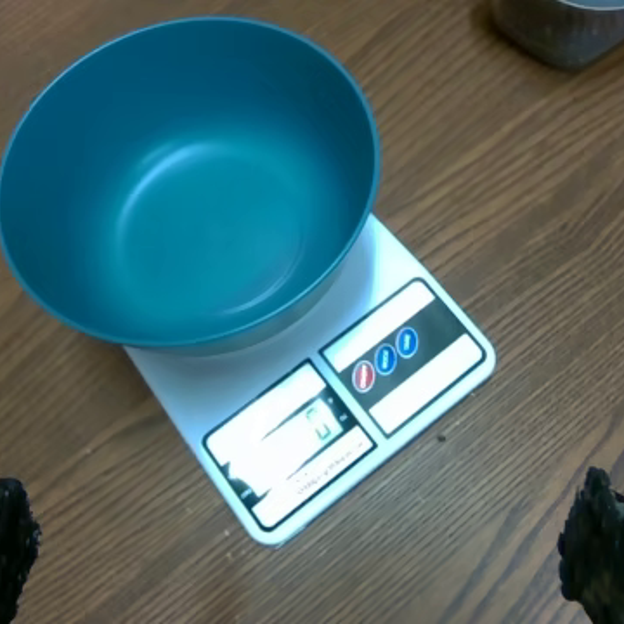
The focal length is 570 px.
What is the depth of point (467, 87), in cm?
37.1
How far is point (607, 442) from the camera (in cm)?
28.0
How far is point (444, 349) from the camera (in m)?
0.288
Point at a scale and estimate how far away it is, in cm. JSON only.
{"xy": [297, 409], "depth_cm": 28.1}
